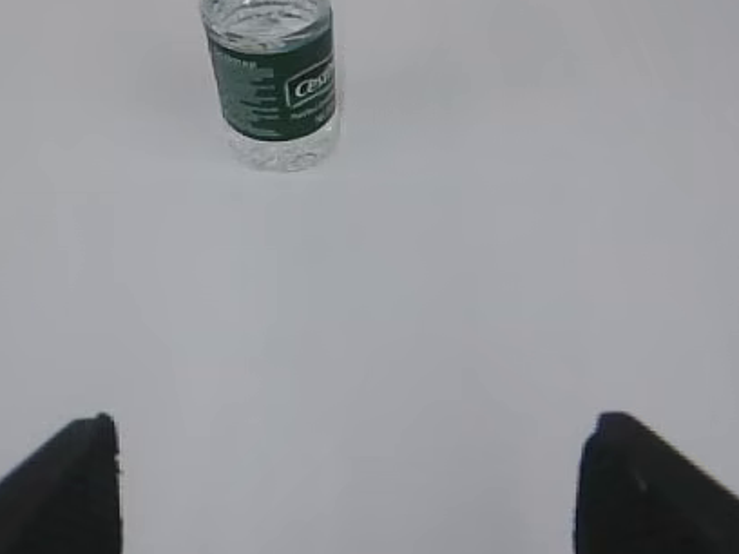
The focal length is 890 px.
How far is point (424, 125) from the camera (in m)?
0.473
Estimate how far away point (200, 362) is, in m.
0.387
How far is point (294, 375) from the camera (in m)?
0.382
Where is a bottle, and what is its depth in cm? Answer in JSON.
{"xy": [270, 24], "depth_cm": 38.8}
